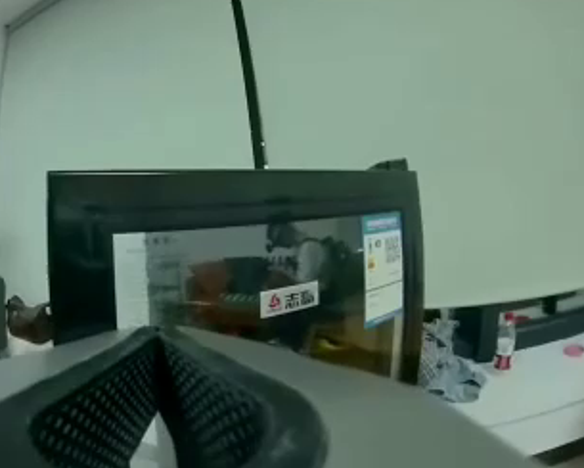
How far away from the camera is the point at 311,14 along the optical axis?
3.334ft

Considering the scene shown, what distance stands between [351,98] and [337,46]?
214 millimetres

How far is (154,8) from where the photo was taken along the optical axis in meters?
1.000

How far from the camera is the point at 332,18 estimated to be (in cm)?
101.4

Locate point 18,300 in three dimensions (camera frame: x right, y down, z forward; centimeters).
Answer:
(-145.8, 46.7, 114.6)

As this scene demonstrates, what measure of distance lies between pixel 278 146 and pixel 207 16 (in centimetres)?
67.0

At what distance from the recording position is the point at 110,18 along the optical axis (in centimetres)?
100.1

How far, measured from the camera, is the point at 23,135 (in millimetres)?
1080

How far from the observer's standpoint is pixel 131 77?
3.412 feet

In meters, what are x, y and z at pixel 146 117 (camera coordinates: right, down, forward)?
(-0.596, -0.496, 1.061)

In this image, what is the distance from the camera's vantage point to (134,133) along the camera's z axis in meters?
1.070

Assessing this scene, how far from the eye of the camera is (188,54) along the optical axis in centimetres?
103.1

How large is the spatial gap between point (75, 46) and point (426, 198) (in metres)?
1.777

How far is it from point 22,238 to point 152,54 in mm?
1263

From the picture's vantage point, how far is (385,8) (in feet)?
3.278

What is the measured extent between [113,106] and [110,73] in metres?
0.183

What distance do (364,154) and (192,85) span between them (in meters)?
0.725

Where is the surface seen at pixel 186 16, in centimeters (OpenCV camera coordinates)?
(-39.1, -96.7, 101.0)
